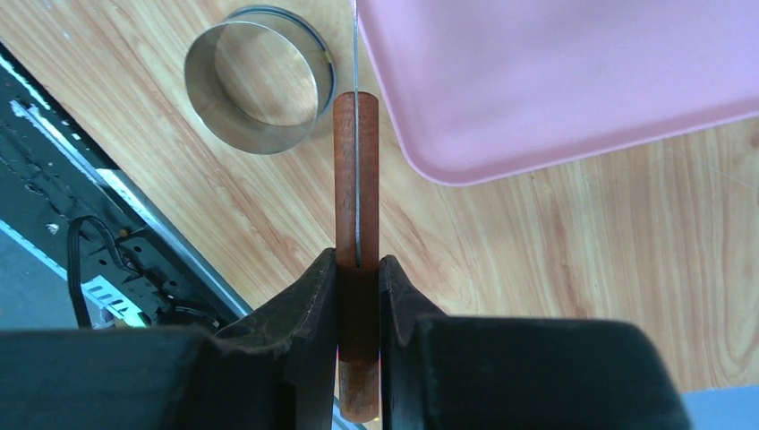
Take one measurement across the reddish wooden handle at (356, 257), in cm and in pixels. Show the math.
Actual size ~ 1.3 cm
Endpoints: (336, 257), (378, 257)
Size in pixels = 378 - 336 = 42 px
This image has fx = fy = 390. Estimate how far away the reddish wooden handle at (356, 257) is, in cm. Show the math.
Depth = focal length * actual size / size in pixels = 390 * 1.3 / 42 = 12.1 cm
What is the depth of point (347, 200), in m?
0.117
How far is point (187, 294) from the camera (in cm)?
32.5
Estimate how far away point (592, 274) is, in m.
0.281
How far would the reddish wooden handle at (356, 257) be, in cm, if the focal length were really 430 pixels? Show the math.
Depth = focal length * actual size / size in pixels = 430 * 1.3 / 42 = 13.3 cm
